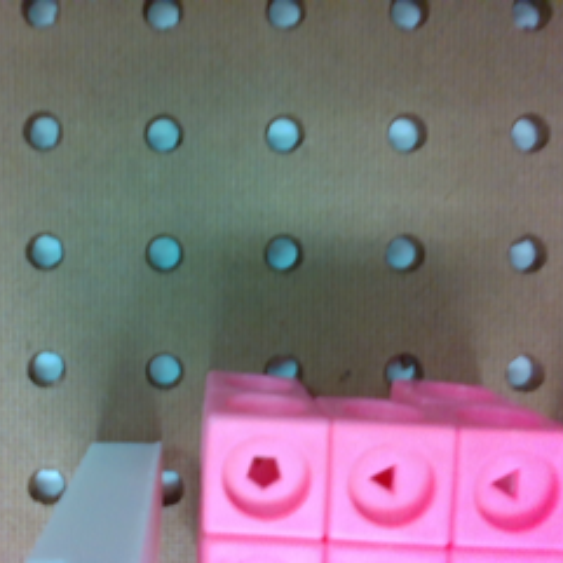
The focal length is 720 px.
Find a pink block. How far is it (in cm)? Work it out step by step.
Pixel: (390, 456)
Opposite edges: (331, 472), (451, 472)
Span in the image = 451 - 331 = 120 px
Real span ≈ 1.9 cm
Depth = focal length * real span / span in the image = 720 * 1.9 / 120 = 11.4 cm
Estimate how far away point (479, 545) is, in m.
0.114
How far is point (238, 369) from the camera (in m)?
0.153
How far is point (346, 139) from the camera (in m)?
0.150
